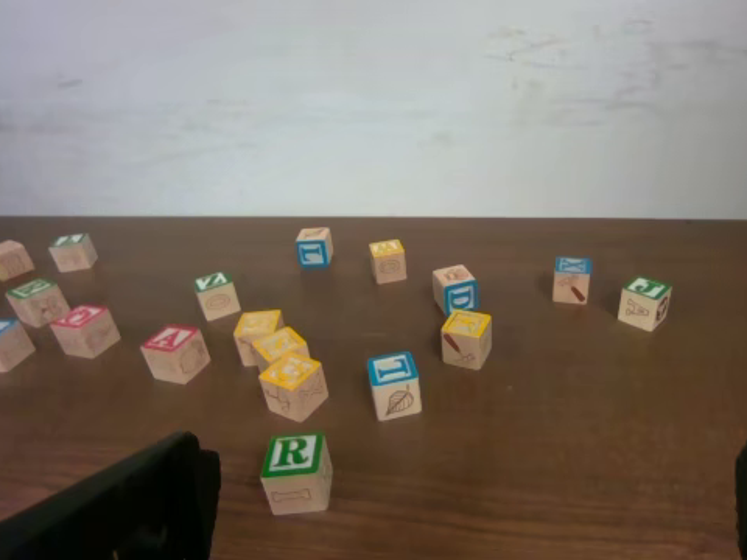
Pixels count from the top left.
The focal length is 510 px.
Q1. What three-part shift, in the hand's frame, reaches the block at [294, 476]? No need to be exact. Reply in plain English.
A1. Approximately 3 inches to the left, 5 inches down and 5 inches forward.

Q2. Exercise: find the lateral displacement from the fingertips to the cube at [173, 350]. No need to be exact. Reply in plain English.
A2. Close to 8 inches to the left.

Q3. How far in front of the end effector tip, along its axis, is the cube at [173, 350]? No need to be exact. Reply in plain English.
A3. Still 9 inches.

